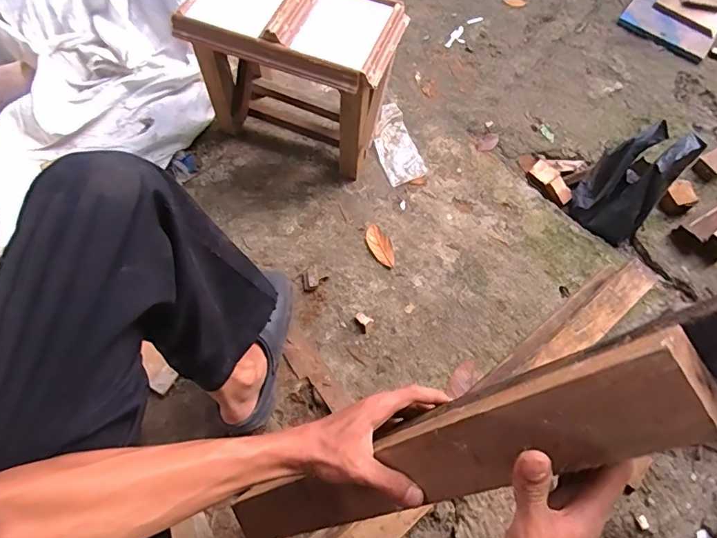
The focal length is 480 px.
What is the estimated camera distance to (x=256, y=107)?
3.558ft

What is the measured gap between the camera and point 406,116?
3.736 feet

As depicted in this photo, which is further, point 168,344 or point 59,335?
point 168,344

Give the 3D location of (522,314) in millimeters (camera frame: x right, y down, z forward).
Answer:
(319, 88, 918)

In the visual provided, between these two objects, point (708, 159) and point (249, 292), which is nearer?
point (249, 292)

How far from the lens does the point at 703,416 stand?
0.262 metres

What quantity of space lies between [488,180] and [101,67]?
3.027 ft

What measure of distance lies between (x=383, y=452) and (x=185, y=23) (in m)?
0.767

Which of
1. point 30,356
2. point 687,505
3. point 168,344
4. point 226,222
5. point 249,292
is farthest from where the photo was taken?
point 226,222

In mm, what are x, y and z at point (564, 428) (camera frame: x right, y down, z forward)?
(139, 106, 319)

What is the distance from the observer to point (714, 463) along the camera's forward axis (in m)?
0.818

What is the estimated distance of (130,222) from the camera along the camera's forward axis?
43.1cm

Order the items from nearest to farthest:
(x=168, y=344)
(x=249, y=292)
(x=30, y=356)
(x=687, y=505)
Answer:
1. (x=30, y=356)
2. (x=168, y=344)
3. (x=249, y=292)
4. (x=687, y=505)

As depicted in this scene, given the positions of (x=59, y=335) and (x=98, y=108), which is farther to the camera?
(x=98, y=108)

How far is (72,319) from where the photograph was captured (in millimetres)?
416

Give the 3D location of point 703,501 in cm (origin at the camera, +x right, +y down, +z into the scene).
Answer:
(57.8, 38.7, 79.4)

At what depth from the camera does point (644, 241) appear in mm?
1005

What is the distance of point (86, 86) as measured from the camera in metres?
1.093

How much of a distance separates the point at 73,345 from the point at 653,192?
0.999 m

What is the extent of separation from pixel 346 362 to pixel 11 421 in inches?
21.88

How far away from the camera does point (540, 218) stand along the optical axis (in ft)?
3.330

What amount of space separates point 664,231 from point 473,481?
2.924ft

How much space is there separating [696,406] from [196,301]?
1.558ft
